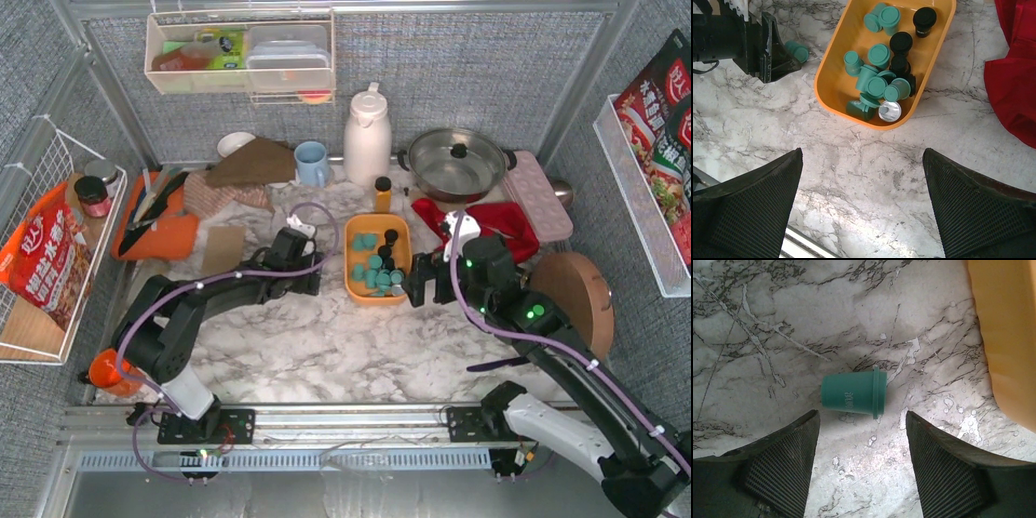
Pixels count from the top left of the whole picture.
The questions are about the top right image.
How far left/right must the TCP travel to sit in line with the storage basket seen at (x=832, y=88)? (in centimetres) Left by 5.4 centimetres
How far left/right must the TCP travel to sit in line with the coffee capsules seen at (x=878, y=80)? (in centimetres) Right by 2.5 centimetres
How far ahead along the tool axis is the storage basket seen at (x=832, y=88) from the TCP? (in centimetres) Approx. 21.5 centimetres
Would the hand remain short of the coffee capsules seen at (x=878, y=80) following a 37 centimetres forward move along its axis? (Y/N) N
